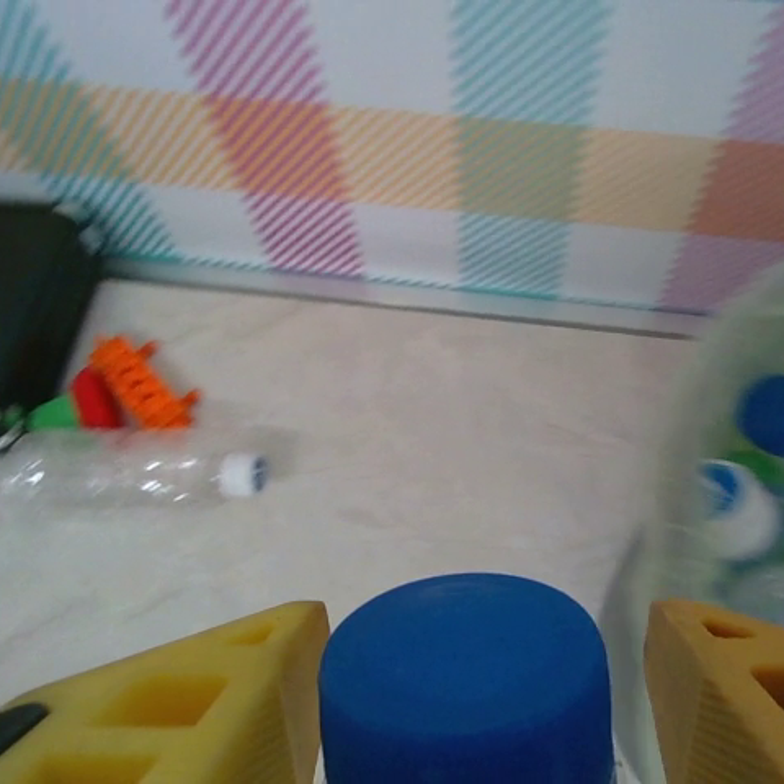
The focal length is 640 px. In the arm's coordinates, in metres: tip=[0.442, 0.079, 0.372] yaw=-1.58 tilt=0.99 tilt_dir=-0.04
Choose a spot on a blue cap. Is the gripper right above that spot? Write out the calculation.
Blue cap: pixel (469, 678)
Where the gripper would land: (487, 636)
Error right in the image ~ -0.003 m
Error up in the image ~ -0.009 m
Image right, in the arm's axes = (cos(yaw), sin(yaw)) = (cos(-1.58), sin(-1.58)) = (-0.009, -1.000)
Image up, in the arm's axes = (-sin(yaw), cos(yaw)) = (1.000, -0.009)
Move = error right * image right + error up * image up = -0.003 * (-0.009, -1.000) + (-0.009) * (1.000, -0.009) = (-0.009, 0.003) m
Target = tip + move = (0.442, 0.079) + (-0.009, 0.003) = (0.433, 0.082) m
Distance to move = sqrt((-0.009)**2 + 0.003**2) = 0.009 m
Lined up (within 0.02 m)? 0.009 < 0.02, so yes
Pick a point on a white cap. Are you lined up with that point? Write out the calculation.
White cap: pixel (740, 523)
Where the gripper would land: (487, 636)
Error right in the image ~ 0.093 m
Error up in the image ~ 0.057 m
Image right, in the arm's axes = (cos(yaw), sin(yaw)) = (cos(-1.58), sin(-1.58)) = (-0.009, -1.000)
Image up, in the arm's axes = (-sin(yaw), cos(yaw)) = (1.000, -0.009)
Move = error right * image right + error up * image up = 0.093 * (-0.009, -1.000) + 0.057 * (1.000, -0.009) = (0.056, -0.094) m
Target = tip + move = (0.442, 0.079) + (0.056, -0.094) = (0.498, -0.015) m
Distance to move = sqrt(0.056**2 + (-0.094)**2) = 0.109 m
Lined up (within 0.02 m)? 0.109 >= 0.02, so no
